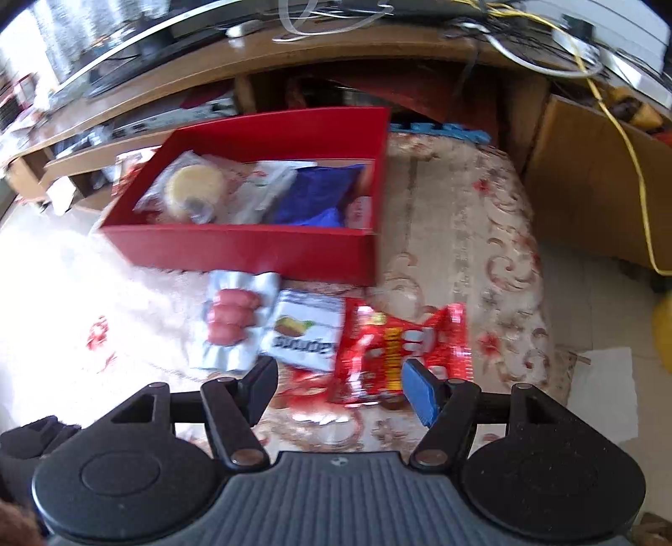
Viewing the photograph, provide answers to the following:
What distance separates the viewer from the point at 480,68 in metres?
0.413

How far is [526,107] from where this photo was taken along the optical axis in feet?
1.139

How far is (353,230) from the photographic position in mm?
204

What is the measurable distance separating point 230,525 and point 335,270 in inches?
8.48

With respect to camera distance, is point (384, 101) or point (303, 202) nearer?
point (303, 202)

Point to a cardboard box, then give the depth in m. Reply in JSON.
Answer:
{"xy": [588, 181], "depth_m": 0.301}

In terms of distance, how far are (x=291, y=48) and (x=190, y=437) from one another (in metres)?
0.424

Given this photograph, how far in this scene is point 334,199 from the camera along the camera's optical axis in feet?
0.864

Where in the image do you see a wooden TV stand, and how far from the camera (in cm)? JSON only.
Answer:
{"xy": [294, 55], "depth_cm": 28.6}

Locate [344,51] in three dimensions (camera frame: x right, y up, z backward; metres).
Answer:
(0.006, 0.275, -0.280)

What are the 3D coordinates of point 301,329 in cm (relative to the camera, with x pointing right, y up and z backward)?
(-2.7, -2.7, -23.0)

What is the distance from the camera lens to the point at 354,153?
34.2 cm

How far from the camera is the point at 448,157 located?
1.064 feet

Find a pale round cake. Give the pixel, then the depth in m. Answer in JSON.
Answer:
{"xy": [193, 189], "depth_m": 0.257}

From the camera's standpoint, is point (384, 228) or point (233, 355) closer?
point (233, 355)

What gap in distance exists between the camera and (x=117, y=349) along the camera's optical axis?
257 millimetres

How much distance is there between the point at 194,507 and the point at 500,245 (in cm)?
29.4

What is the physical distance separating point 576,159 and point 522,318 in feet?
0.822

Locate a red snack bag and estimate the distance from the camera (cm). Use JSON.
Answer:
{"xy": [399, 336], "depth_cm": 20.8}

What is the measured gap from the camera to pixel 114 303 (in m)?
0.286

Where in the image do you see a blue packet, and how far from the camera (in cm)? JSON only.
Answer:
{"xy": [319, 198], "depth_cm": 27.2}

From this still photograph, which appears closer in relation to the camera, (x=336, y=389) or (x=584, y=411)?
(x=336, y=389)
